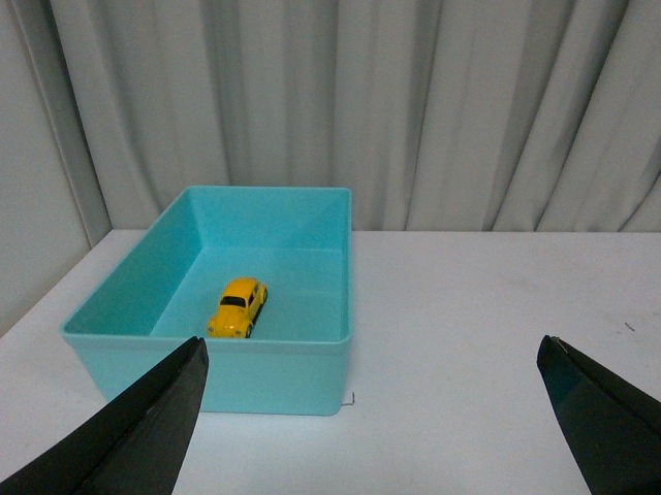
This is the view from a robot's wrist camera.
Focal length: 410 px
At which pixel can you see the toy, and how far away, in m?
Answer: 238,306, 0.446 metres
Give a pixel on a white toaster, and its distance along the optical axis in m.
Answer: Not in the image.
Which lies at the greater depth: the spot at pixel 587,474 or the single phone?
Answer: Single phone not visible.
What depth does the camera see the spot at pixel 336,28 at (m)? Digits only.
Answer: 0.521
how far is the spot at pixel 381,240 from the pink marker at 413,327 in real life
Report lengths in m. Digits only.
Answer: Not found.
